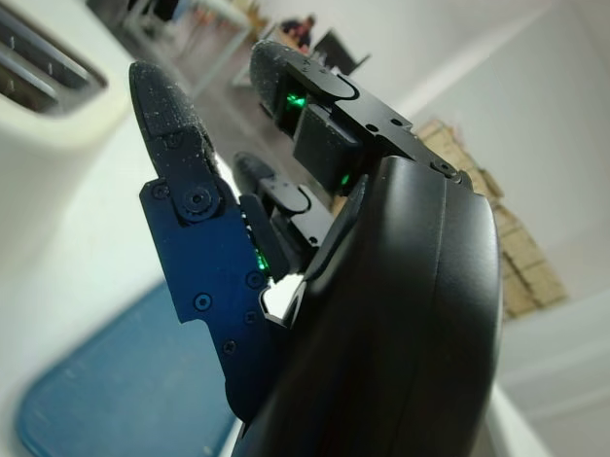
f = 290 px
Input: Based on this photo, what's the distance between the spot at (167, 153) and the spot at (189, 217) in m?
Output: approx. 0.018 m
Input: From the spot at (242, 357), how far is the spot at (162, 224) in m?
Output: approx. 0.037 m
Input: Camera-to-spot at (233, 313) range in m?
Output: approx. 0.068 m
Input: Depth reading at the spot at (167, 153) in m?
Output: approx. 0.074 m
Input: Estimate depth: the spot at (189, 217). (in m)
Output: approx. 0.070 m
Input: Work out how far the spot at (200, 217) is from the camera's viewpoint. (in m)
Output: approx. 0.071 m
